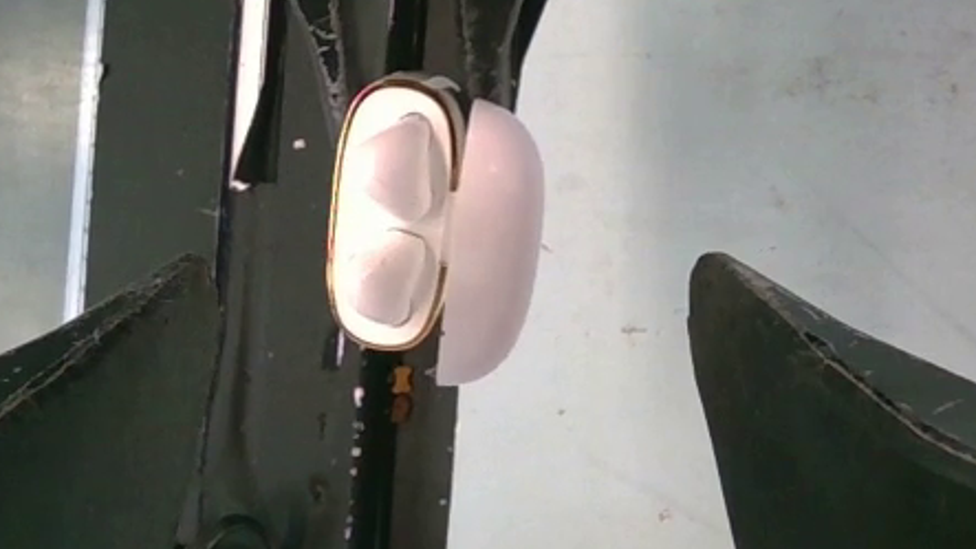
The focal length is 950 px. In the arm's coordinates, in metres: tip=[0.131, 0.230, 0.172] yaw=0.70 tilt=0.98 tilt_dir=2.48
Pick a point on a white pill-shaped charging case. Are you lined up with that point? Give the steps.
White pill-shaped charging case: at (435, 206)
Going straight down, the gripper lands at: (472, 272)
Error right in the picture ≈ -0.010 m
Error up in the picture ≈ 0.012 m
Picture right, in the arm's axes = (cos(yaw), sin(yaw)) = (cos(0.70), sin(0.70)) = (0.765, 0.644)
Picture up, in the arm's axes = (-sin(yaw), cos(yaw)) = (-0.644, 0.765)
Move = error right · picture right + error up · picture up = -0.010 · (0.765, 0.644) + 0.012 · (-0.644, 0.765) = (-0.015, 0.003) m
Target = tip + move = (0.131, 0.230) + (-0.015, 0.003) = (0.116, 0.233) m
Distance to move = √((-0.015)² + 0.003²) = 0.015 m
Lined up (within 0.02 m)? 0.015 < 0.02, so yes
